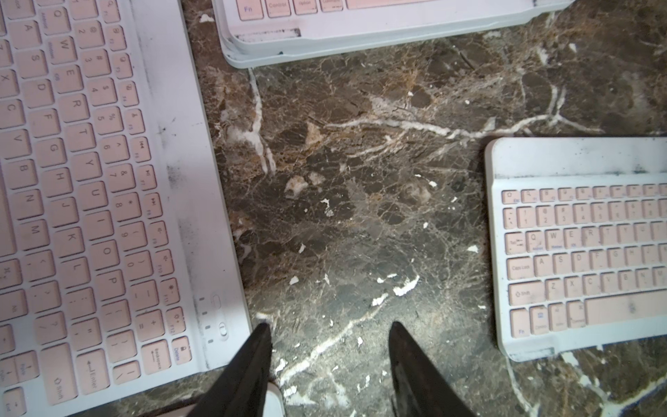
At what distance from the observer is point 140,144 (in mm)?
142

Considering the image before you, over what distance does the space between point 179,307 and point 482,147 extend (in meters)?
0.234

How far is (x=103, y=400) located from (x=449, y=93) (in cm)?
28.9

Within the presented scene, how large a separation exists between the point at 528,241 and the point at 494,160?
0.065 metres

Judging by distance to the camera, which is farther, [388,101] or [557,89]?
[557,89]

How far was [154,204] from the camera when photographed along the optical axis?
0.144 m

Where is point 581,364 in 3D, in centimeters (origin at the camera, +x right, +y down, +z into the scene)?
(19.7, 11.7, 18.1)

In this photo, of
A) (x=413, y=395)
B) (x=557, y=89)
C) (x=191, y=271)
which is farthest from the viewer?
(x=557, y=89)

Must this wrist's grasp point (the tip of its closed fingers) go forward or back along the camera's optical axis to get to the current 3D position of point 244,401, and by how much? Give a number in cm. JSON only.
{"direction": "back", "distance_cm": 2.8}

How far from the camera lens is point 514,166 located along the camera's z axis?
0.179 metres

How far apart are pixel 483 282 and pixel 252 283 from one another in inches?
6.53

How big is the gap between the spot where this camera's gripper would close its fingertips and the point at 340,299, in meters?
0.065

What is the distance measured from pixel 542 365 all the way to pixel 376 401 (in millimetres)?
131

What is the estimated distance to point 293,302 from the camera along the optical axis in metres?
0.155

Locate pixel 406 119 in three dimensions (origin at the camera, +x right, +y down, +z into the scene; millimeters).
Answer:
(57, -57, 172)

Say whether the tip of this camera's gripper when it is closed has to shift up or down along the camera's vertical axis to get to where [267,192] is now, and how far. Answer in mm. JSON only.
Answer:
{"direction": "up", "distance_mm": 57}

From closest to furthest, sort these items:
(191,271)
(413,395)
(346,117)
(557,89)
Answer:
1. (413,395)
2. (191,271)
3. (346,117)
4. (557,89)

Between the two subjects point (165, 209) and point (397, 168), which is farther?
point (397, 168)

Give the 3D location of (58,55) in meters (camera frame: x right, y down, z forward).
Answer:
(-0.161, -0.082, 0.139)

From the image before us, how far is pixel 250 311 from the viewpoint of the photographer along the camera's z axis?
0.496ft

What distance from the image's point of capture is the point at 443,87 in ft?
0.581

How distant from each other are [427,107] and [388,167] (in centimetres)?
5.3

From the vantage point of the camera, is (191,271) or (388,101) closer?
(191,271)

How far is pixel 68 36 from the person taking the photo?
140 millimetres

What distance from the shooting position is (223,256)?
0.143 meters

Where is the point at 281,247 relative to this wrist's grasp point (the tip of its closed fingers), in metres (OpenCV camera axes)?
(-0.031, -0.023, 0.060)

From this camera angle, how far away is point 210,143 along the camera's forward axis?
150mm
